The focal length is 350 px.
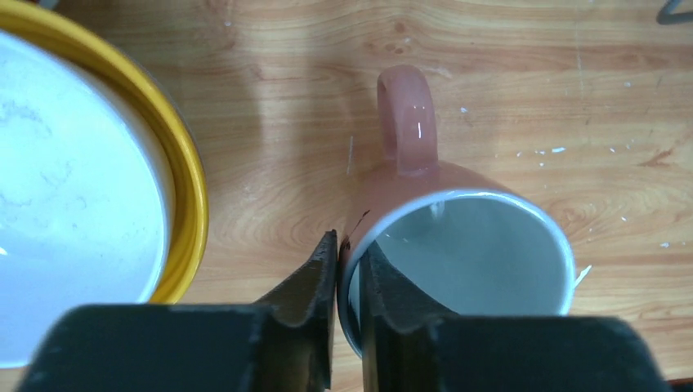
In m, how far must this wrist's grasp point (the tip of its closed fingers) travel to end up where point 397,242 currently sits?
0.045

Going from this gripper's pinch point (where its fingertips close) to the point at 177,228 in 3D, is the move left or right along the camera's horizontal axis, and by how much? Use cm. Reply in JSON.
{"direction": "left", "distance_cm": 6.3}

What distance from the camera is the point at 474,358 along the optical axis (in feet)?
0.104

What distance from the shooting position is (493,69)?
19.8cm

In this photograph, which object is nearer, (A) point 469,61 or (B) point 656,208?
(A) point 469,61

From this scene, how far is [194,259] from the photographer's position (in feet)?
0.422

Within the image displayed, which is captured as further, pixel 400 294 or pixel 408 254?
pixel 408 254

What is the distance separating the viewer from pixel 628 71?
0.685ft

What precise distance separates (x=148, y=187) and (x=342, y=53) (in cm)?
12.2

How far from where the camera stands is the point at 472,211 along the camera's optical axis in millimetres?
160

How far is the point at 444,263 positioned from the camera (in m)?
0.171

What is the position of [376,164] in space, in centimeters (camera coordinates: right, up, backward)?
(1.4, 2.1, -20.9)

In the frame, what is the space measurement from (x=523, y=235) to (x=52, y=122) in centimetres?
18.5

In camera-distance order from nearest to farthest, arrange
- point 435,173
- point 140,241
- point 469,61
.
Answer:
1. point 435,173
2. point 140,241
3. point 469,61

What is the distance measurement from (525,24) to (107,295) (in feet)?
0.785

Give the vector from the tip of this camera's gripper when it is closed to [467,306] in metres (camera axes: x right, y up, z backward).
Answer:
(0.052, -0.030, -0.005)

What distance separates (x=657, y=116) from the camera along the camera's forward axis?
22.1 centimetres

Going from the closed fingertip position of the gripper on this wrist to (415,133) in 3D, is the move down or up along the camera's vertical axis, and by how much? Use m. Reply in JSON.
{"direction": "up", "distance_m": 0.040}

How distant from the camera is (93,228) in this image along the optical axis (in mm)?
150

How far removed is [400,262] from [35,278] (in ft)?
0.503

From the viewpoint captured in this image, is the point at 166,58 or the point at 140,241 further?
the point at 166,58

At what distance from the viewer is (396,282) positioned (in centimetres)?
9.3

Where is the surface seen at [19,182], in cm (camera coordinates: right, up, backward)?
(-13.5, 0.7, -14.1)

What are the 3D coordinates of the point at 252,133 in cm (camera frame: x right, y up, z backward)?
(-5.6, 3.6, -19.4)

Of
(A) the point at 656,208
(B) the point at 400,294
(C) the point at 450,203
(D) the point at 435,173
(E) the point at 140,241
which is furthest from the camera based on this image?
(A) the point at 656,208

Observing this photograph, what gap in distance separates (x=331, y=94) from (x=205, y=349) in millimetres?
176

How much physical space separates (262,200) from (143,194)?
0.231 ft
